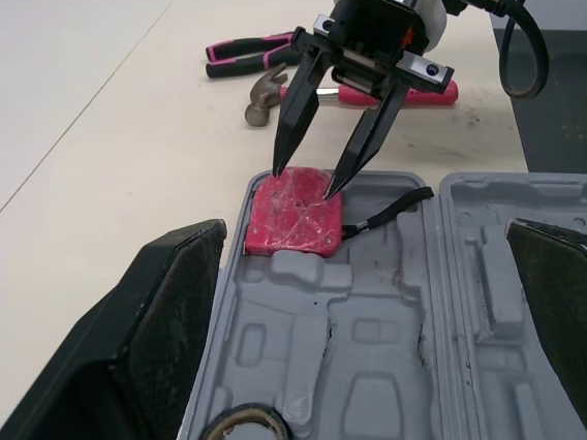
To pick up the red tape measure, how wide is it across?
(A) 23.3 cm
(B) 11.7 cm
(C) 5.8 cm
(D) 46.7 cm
(C) 5.8 cm
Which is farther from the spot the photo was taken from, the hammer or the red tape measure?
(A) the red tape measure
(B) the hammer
(B) the hammer
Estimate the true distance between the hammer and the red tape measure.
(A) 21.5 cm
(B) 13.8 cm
(B) 13.8 cm
